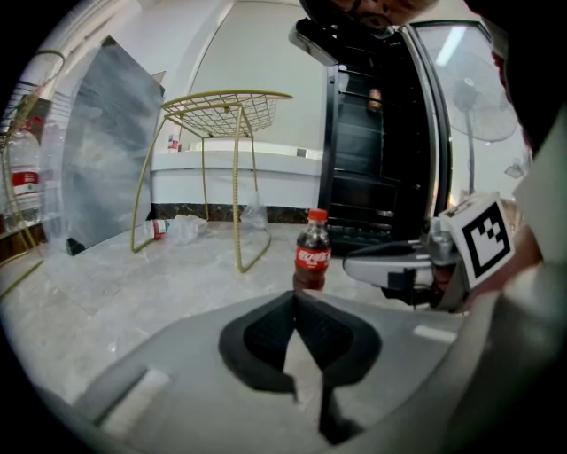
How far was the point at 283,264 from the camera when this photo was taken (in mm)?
337

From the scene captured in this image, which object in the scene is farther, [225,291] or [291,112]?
[291,112]

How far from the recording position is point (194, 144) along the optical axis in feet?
2.408

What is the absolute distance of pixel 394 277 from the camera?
3.96 inches

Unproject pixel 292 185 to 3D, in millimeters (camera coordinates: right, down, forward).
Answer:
(14, -213, 727)

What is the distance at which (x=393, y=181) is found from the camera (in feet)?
1.432

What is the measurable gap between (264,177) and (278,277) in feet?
1.840

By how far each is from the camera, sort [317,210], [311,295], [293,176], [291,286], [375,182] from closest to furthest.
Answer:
[311,295], [317,210], [291,286], [375,182], [293,176]

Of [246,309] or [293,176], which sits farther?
[293,176]

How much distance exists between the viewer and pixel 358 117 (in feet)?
1.611

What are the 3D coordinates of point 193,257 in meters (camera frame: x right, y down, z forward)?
(-0.262, 0.091, 0.312)

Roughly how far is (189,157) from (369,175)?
0.867 metres

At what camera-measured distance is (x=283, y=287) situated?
25.1 cm

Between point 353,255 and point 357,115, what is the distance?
69.2 centimetres

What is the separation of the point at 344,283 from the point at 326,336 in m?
0.237

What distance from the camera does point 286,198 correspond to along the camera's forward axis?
736mm

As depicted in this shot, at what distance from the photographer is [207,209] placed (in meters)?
0.664
